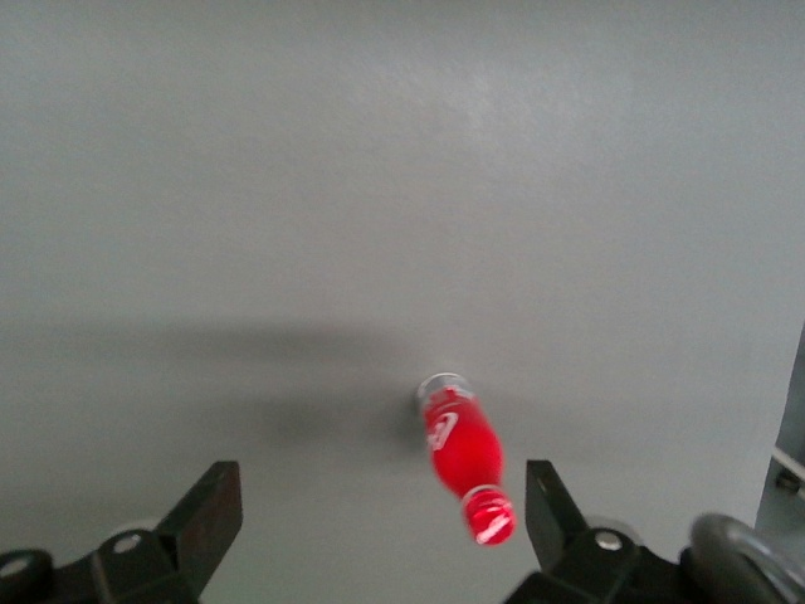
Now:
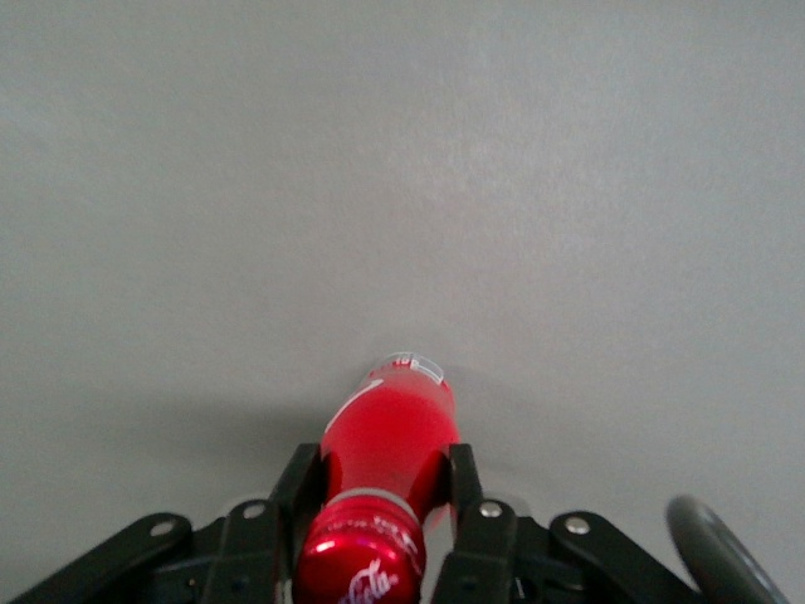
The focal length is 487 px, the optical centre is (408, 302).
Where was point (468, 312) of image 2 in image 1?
[470, 308]
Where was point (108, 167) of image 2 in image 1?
[195, 222]
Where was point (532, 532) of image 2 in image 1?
on the gripper
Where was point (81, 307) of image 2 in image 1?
[187, 328]
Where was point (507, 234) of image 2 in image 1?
[496, 251]
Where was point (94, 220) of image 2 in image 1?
[189, 263]
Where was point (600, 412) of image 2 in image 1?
[562, 367]
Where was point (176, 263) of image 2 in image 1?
[256, 290]
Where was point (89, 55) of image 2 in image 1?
[169, 134]
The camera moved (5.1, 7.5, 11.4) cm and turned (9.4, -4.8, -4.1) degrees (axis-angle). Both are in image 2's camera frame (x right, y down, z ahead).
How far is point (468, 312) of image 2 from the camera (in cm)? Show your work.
In image 1: (470, 308)
Lens distortion: small
Corrected for the turn = (470, 308) rotated by (-9.4, 4.8, 4.1) degrees = (510, 396)
Disparity in y = 396 - 312 = 84 px
Pixels from centre = 396 - 302 = 94 px
Depth = (focal length · move down - pixels from centre · move ahead) / disparity = (487 · 7.5 - 94 · 11.4) / 84 = (3652.5 - 1071.6) / 84 = 2580.9 / 84 = 30.7 cm
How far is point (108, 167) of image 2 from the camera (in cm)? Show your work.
In image 1: (195, 222)
Lens distortion: small
Corrected for the turn = (195, 222) rotated by (-9.4, 4.8, 4.1) degrees = (248, 291)
Disparity in x = 248 - 108 = 140 px
Pixels from centre = 248 - 408 = -160 px
Depth = (focal length · move right - pixels from centre · move ahead) / disparity = (487 · 5.1 - (-160) · 11.4) / 140 = (2483.7 - (-1824)) / 140 = 4307.7 / 140 = 30.8 cm
